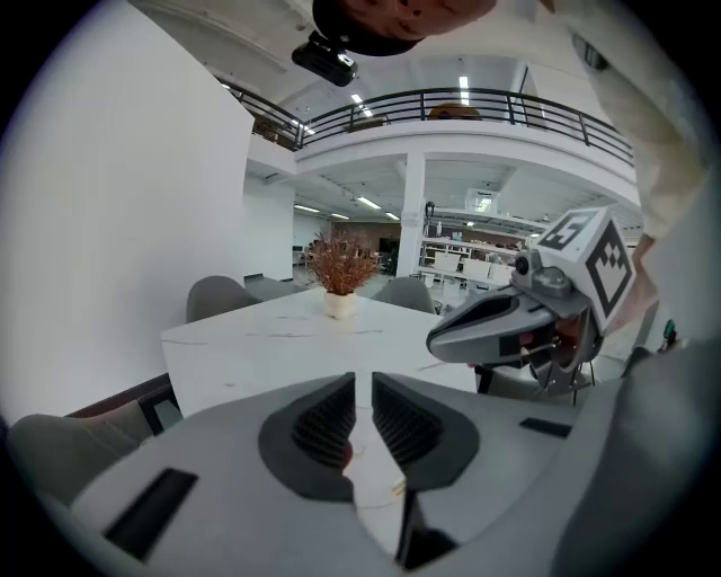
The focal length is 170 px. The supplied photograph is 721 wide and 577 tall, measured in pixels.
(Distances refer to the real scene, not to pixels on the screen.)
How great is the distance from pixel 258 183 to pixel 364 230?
328.3cm

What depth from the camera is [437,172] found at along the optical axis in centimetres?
293.6

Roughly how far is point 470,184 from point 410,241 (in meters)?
2.461

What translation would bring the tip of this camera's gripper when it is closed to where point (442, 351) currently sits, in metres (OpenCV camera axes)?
(0.063, 0.002, 0.025)

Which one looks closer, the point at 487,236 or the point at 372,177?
the point at 372,177

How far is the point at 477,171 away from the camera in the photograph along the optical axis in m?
2.463

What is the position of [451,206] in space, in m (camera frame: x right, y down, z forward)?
(2.814, -2.543, 4.655)

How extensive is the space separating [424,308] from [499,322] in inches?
35.25

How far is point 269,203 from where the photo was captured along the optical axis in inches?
160.31

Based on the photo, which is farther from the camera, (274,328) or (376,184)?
(376,184)

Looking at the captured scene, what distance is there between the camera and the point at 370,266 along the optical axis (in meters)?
0.462

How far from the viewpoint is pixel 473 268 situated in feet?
6.684

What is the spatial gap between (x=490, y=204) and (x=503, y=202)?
94.88 inches

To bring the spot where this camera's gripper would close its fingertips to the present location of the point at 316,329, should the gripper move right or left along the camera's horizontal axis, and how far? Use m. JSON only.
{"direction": "left", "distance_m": 0.133}

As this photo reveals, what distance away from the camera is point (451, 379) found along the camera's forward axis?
295 mm

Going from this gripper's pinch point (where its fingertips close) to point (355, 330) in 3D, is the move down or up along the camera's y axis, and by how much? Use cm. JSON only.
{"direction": "down", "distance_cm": 6.7}

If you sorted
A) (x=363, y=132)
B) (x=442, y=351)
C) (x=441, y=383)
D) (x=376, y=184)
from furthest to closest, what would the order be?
(x=376, y=184)
(x=363, y=132)
(x=441, y=383)
(x=442, y=351)

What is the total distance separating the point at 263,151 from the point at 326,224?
3.266m

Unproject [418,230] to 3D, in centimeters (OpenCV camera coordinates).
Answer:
(80.8, -81.2, 225.7)

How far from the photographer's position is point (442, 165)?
2587 millimetres

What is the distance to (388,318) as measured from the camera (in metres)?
0.569

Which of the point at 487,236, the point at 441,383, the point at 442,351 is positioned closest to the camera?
the point at 442,351

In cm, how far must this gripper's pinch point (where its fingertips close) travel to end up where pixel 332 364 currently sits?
24.7

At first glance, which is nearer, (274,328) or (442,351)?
(442,351)

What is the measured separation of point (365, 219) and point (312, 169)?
8.557ft

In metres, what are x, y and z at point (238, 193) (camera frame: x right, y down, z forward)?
(-0.975, -0.755, 1.074)

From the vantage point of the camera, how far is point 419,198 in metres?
2.121
